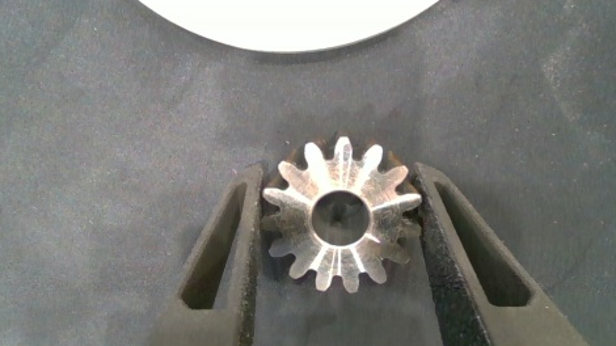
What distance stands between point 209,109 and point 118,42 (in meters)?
0.03

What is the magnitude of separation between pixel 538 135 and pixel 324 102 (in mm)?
63

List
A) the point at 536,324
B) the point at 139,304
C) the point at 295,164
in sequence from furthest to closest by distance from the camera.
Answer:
the point at 139,304, the point at 295,164, the point at 536,324

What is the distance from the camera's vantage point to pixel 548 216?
5.15 inches

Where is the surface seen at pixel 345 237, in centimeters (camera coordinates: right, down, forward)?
(1.1, 1.9, 12.2)

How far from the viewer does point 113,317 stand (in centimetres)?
14.9

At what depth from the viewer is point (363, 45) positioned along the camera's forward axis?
0.12 metres

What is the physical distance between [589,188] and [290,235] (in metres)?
0.09

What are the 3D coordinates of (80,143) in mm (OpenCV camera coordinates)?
(-74, -10, 137)

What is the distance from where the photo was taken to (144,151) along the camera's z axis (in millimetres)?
136

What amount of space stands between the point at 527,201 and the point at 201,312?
104mm

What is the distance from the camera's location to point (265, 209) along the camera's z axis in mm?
123

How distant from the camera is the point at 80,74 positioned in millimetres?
133

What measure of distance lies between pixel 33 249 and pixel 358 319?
0.382ft

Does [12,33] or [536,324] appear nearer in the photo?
[536,324]

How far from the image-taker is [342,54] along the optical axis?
12.6 cm

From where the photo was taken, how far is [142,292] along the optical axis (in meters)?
0.15

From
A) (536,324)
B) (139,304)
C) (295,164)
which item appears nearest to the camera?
(536,324)

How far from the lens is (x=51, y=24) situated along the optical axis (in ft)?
0.43

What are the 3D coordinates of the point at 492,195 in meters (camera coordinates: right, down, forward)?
(0.056, 0.007, 0.131)

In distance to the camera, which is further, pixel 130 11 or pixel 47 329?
pixel 47 329

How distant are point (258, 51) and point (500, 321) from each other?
9.5 cm
